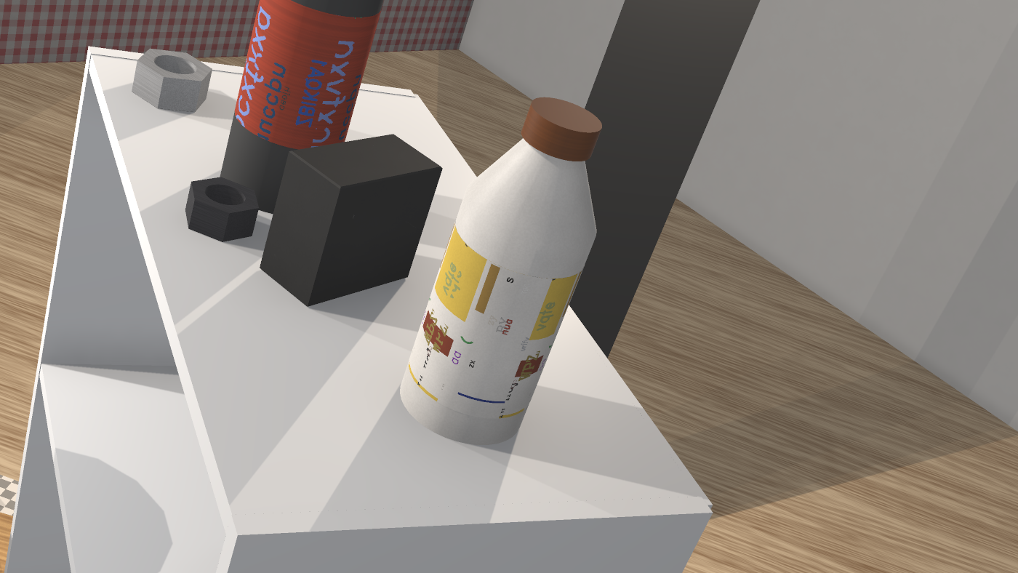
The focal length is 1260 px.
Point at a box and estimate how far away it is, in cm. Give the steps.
Pixel: (348, 217)
Endpoints: (328, 300), (371, 137)
Size in the image = √((371 - 328)² + (300 - 137)²) = 169 px
Physical size ≈ 8.3 cm
Distance = focal length × physical size / size in the image = 1260 × 8.3 / 169 = 61.9 cm
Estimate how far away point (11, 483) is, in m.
1.11
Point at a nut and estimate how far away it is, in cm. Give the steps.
Pixel: (171, 80)
Endpoints: (134, 74), (208, 87)
Size in the image = √((208 - 134)² + (87 - 74)²) = 75 px
Physical size ≈ 4.2 cm
Distance = focal length × physical size / size in the image = 1260 × 4.2 / 75 = 70.6 cm
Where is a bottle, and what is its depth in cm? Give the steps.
Pixel: (505, 281)
Endpoints: (453, 440), (568, 102)
Size in the image = √((568 - 453)² + (440 - 102)²) = 357 px
Physical size ≈ 15.4 cm
Distance = focal length × physical size / size in the image = 1260 × 15.4 / 357 = 54.4 cm
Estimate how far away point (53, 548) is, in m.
0.97
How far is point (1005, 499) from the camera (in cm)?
309.6
